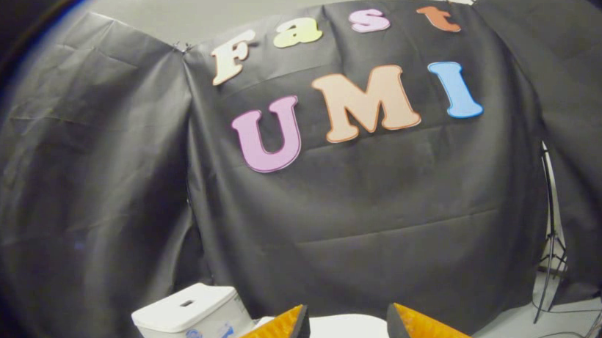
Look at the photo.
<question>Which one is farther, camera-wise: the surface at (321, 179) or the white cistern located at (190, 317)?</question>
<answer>surface at (321, 179)</answer>
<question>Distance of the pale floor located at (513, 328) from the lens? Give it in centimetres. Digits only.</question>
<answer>36.0</answer>
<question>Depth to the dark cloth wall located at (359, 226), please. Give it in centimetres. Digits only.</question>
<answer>71.0</answer>
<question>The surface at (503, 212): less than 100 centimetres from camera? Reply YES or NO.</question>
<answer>YES</answer>
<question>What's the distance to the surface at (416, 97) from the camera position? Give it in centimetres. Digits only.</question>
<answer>73.0</answer>
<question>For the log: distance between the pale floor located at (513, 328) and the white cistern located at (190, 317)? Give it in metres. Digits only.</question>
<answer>1.001</answer>
